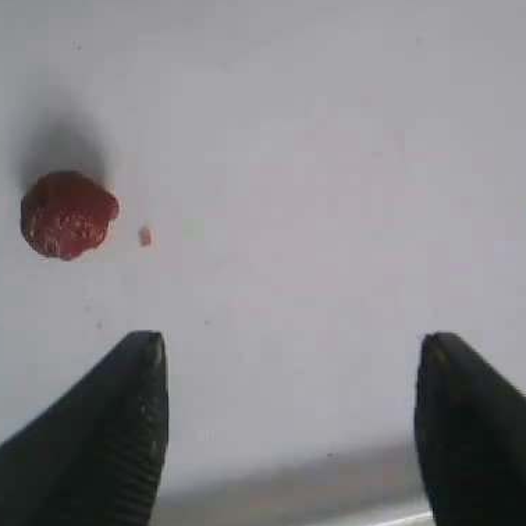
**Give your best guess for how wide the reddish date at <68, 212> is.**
0.025 m.

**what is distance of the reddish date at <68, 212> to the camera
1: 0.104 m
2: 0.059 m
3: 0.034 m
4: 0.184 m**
4

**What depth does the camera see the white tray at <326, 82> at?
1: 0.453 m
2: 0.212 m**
2

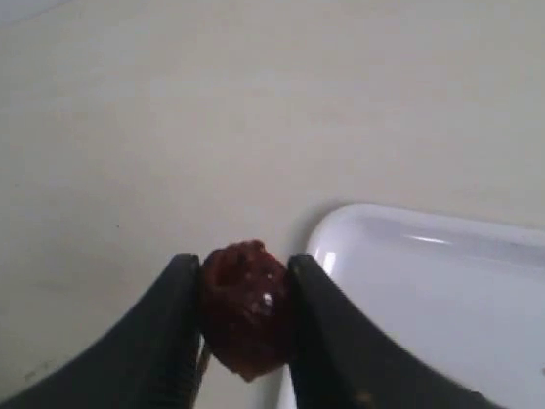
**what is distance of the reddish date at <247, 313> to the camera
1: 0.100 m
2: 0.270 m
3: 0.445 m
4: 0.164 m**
1

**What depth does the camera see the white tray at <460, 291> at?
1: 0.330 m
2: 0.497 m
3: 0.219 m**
3

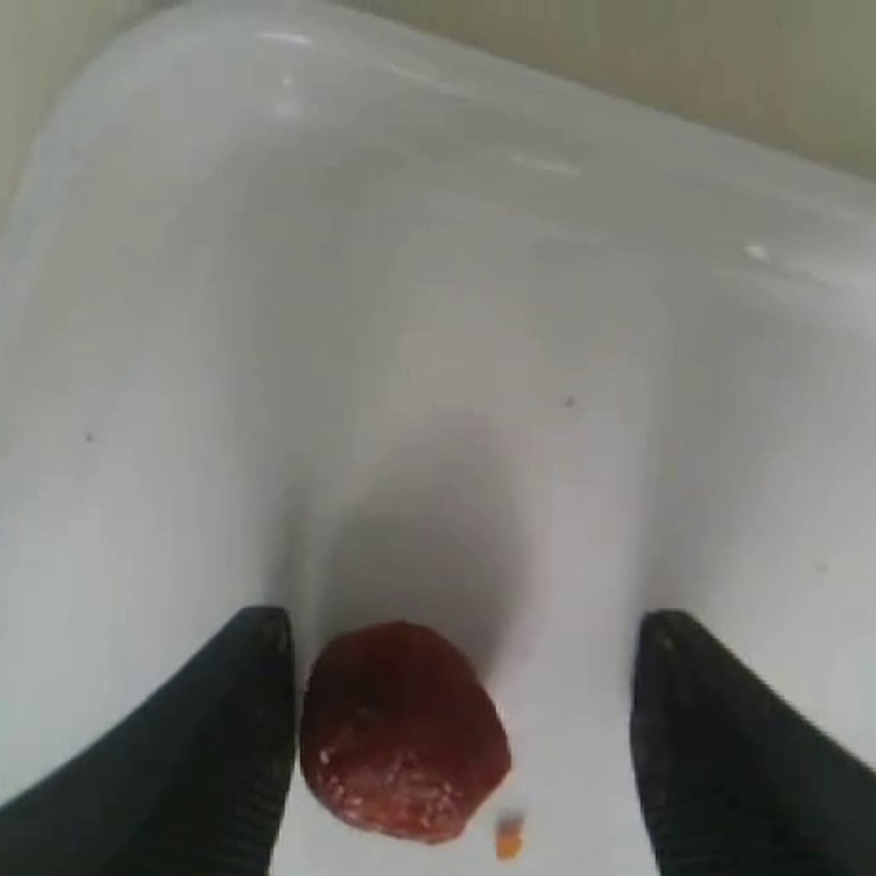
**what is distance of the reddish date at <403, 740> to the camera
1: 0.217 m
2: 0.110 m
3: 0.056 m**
2

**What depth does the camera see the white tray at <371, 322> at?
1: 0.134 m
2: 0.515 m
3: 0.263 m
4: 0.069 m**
1

